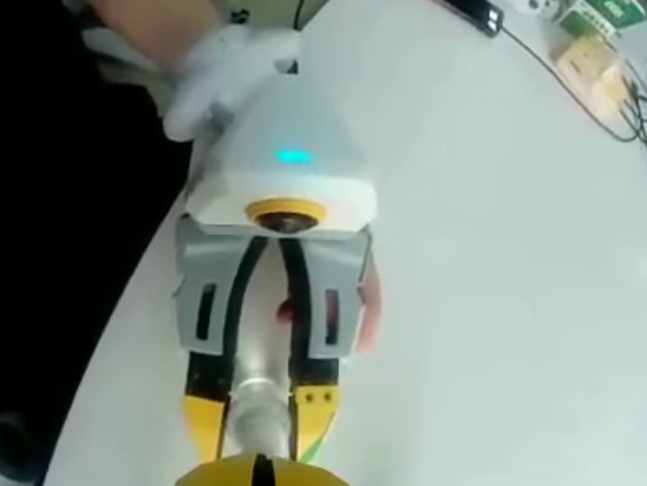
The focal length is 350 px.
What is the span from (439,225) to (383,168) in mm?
62

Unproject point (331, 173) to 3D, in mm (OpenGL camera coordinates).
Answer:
(3, 21, -105)

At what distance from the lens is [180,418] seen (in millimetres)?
203

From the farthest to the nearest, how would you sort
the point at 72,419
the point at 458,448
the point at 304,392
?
the point at 458,448
the point at 72,419
the point at 304,392

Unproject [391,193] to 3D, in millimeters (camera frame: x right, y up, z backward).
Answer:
(52, 38, -267)

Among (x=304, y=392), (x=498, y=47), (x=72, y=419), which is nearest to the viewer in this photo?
(x=304, y=392)

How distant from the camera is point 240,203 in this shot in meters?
0.113

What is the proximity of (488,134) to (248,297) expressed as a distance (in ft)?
0.856

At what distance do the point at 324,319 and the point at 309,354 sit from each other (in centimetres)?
1.8

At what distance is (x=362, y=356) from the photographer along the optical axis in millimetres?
238

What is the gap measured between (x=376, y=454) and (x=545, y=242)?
244 millimetres

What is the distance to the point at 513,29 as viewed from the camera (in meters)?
0.360

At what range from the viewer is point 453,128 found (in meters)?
0.294

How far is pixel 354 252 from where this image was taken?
17.6 cm

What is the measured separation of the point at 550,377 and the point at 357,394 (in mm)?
197

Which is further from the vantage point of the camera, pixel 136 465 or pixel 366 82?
pixel 366 82

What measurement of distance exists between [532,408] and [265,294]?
10.21 inches

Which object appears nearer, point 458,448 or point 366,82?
point 458,448

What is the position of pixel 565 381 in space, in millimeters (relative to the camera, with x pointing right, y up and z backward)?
(245, -123, -272)

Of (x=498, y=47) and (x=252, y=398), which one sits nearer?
(x=252, y=398)

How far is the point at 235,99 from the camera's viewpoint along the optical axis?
0.364 ft

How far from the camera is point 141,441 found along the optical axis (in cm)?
19.3

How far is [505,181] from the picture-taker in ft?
0.968
